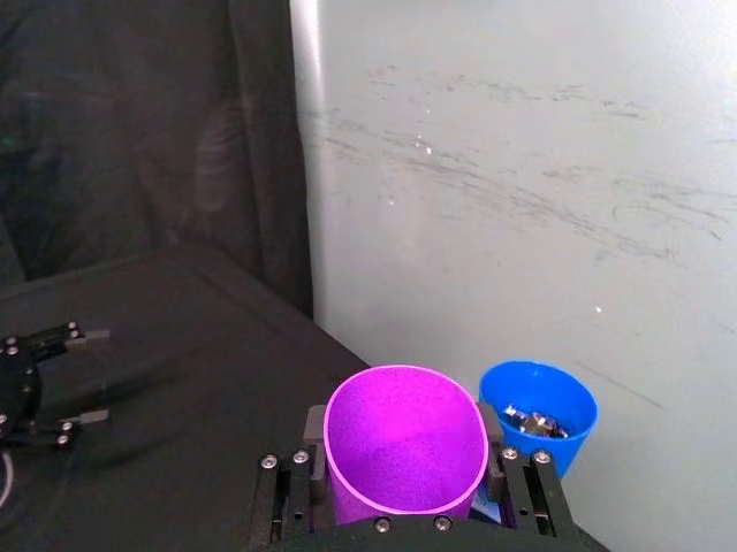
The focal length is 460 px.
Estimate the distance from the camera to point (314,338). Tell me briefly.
Close to 0.590 m.
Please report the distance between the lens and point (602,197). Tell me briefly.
Maybe 0.531 m.
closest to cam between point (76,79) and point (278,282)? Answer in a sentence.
Point (76,79) is in front.
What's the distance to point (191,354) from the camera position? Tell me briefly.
Close to 0.559 m.
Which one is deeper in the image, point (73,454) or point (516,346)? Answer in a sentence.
It would be point (516,346).
